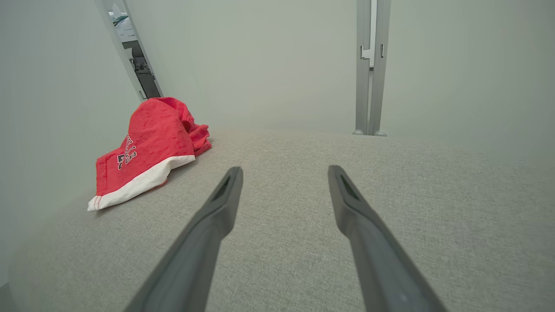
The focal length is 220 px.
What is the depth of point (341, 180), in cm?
9.8
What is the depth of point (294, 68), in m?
0.720
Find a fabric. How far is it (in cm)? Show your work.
Location: (164, 141)
Edge pixels: (96, 186), (190, 114)
Apparent span = √((190 - 96)² + (186 - 114)²) = 118 px
Real span ≈ 21.9 cm
Depth = focal length × real span / apparent span = 220 × 21.9 / 118 = 40.8 cm
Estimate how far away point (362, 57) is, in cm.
61.4
